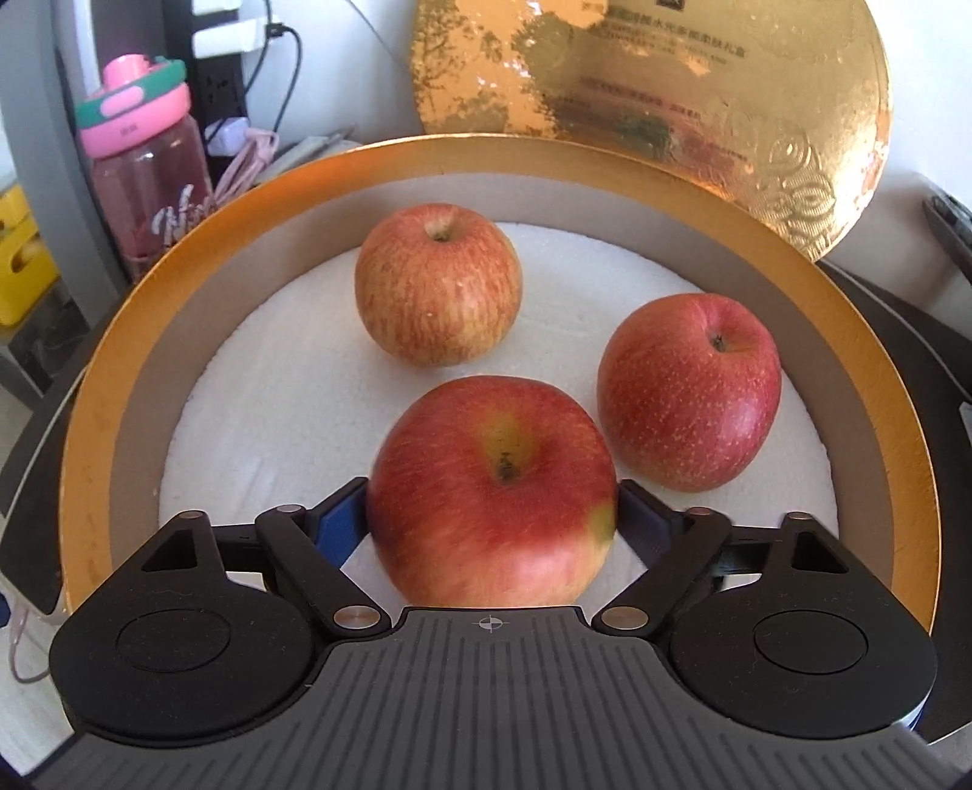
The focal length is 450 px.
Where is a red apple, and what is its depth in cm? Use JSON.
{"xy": [491, 500], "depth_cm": 10.2}
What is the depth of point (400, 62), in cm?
34.4
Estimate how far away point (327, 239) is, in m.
0.255
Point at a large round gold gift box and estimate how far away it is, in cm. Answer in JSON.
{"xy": [311, 215], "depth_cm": 23.6}
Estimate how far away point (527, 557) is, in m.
0.100
